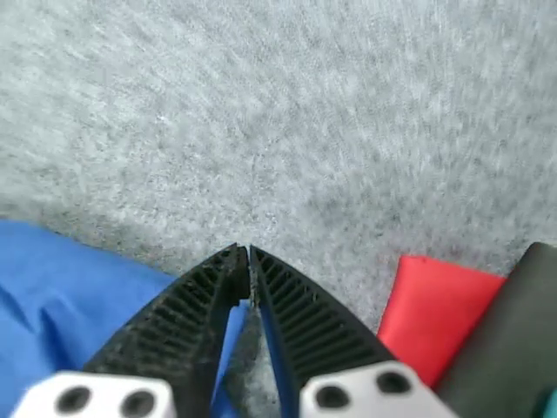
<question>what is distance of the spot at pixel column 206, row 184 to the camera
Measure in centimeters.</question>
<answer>15.9</answer>
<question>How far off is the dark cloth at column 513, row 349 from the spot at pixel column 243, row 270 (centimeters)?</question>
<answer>9.5</answer>
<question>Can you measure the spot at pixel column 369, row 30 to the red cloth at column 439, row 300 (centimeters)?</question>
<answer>10.6</answer>
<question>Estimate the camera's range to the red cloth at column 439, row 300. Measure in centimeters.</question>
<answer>14.9</answer>
